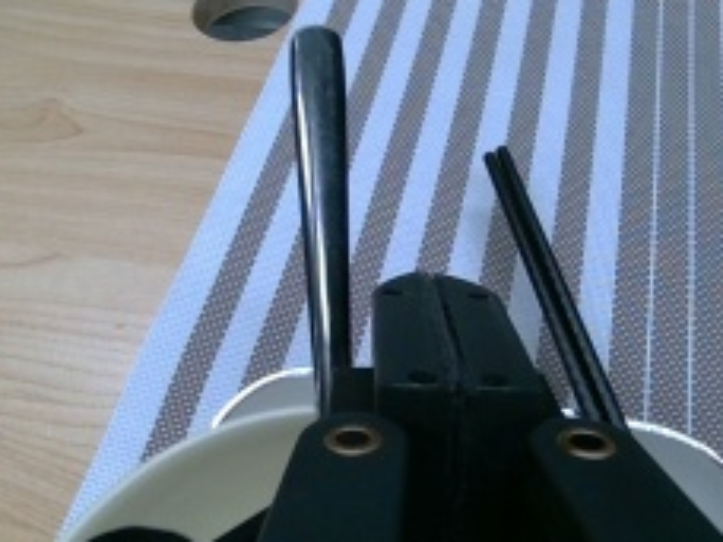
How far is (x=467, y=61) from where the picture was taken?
30.2 cm

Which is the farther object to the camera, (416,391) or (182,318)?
(182,318)

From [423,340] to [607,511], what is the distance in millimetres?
35

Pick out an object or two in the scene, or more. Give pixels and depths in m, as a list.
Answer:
- spoon handle (315, 169): 0.128 m
- chopstick (543, 277): 0.208 m

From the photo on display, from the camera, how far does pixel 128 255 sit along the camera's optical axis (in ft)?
0.83

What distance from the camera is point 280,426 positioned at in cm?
14.1

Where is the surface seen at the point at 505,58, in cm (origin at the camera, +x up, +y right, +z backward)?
(9.1, 6.2, -30.1)

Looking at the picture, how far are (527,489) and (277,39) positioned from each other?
11.06 inches

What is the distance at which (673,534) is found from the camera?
0.190 ft

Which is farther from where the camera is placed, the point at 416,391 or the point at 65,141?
the point at 65,141

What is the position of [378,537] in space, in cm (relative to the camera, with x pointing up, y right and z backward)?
(-2.3, 0.2, -5.8)

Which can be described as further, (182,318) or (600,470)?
(182,318)

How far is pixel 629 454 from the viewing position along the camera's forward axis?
0.07 meters

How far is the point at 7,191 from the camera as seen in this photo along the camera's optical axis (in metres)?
0.28

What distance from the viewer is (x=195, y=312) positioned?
0.24 m

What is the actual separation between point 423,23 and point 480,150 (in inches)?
3.19

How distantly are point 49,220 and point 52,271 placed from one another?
0.03m

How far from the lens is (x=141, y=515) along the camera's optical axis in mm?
135
